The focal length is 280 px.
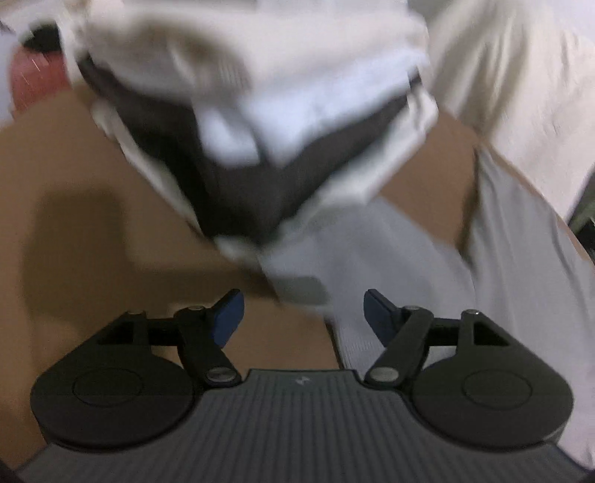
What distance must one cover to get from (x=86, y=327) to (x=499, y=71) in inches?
41.63

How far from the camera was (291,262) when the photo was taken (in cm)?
21.2

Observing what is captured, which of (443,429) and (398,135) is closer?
(443,429)

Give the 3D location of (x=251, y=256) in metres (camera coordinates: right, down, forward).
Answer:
(-0.037, 0.014, 0.203)

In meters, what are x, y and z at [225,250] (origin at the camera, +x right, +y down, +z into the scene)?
(-0.057, 0.009, 0.202)

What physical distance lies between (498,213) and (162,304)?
475 millimetres

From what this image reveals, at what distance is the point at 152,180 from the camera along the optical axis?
0.696ft

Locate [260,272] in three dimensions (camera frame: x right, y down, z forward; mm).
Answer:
(-30, 26, 205)

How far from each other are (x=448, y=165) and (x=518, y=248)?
7.34 inches

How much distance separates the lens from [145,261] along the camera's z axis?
0.599ft

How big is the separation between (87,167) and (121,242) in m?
0.113

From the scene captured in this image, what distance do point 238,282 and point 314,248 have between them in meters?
0.069

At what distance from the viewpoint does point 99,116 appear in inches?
9.68

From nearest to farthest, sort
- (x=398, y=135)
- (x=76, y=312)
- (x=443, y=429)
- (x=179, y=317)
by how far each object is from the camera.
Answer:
(x=443, y=429)
(x=179, y=317)
(x=76, y=312)
(x=398, y=135)

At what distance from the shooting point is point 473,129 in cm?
72.2

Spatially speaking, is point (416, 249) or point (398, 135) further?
point (398, 135)

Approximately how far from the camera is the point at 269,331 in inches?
7.27

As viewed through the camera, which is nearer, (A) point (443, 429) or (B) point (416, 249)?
(A) point (443, 429)

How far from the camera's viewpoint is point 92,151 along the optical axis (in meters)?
0.226

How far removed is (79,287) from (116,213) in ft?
0.243

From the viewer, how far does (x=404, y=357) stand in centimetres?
6.9

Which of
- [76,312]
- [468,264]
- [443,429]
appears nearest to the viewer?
[443,429]

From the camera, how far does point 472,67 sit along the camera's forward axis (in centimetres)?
63.5
